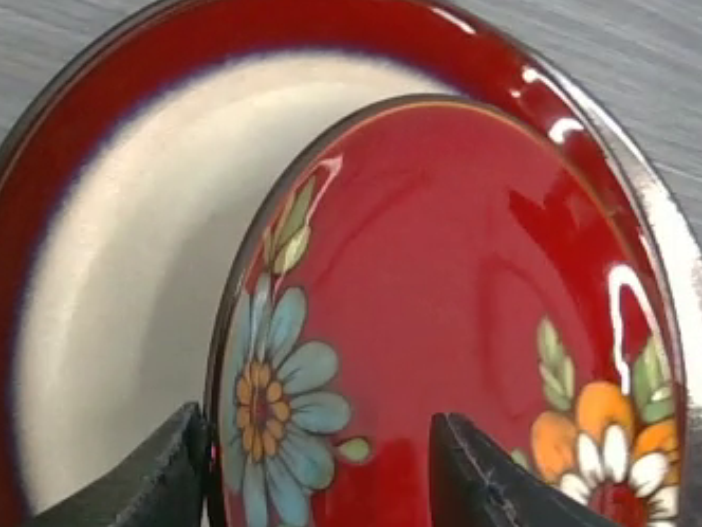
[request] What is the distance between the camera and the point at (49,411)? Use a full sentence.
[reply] The range from the camera to the point at (49,411) is 16.7cm.
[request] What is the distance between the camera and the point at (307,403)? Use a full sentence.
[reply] The range from the camera to the point at (307,403) is 17.1cm.
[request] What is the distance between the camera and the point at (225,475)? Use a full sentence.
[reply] The range from the camera to the point at (225,475) is 15.1cm.
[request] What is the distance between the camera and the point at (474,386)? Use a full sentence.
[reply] The range from the camera to the point at (474,386) is 20.2cm.
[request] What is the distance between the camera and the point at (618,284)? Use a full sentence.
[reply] The range from the camera to the point at (618,284) is 23.1cm.
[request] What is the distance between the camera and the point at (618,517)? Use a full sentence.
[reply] The range from the camera to the point at (618,517) is 21.7cm.
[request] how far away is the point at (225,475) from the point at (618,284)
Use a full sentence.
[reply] Measured point to point, the point at (618,284) and the point at (225,475) are 13.1cm apart.
